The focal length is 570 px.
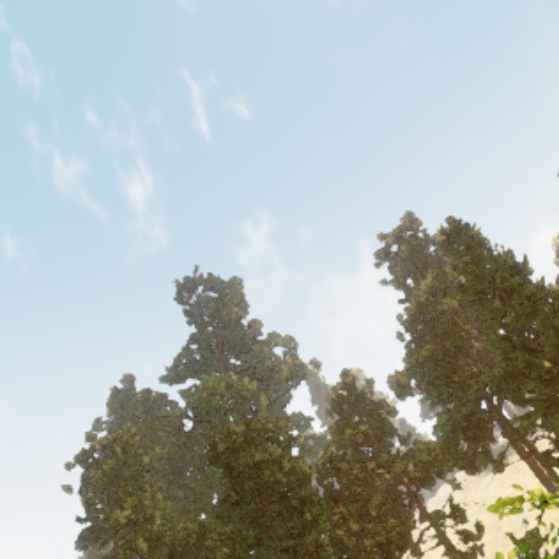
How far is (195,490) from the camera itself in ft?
225

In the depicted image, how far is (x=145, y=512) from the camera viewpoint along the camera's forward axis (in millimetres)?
50718

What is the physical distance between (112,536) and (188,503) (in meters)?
17.5

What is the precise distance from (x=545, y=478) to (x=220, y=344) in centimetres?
4459

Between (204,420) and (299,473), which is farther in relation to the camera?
(204,420)

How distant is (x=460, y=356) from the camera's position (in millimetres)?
51206

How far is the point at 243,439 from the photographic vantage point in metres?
48.6

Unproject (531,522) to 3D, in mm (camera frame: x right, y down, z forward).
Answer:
(31781, 30723, 67291)

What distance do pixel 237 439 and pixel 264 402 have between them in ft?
49.2

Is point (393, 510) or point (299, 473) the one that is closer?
point (393, 510)

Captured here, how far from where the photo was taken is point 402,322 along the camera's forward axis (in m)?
52.7

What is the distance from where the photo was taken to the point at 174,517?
52.7 m

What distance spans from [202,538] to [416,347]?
78.5 ft

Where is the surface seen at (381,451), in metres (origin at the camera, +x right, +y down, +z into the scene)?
(9.40, 15.64, 50.38)

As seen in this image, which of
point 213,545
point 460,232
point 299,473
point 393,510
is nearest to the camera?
point 393,510

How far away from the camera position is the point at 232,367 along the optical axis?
265 ft

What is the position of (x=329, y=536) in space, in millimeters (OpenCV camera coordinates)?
(4197, 20190, 44374)

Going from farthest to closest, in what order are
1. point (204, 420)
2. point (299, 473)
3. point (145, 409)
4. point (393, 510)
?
point (145, 409) → point (204, 420) → point (299, 473) → point (393, 510)

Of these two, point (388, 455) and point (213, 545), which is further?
point (213, 545)

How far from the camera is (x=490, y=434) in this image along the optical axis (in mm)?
46085

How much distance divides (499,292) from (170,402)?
167 feet

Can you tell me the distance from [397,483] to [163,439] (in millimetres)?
33782

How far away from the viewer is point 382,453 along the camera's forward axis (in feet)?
156
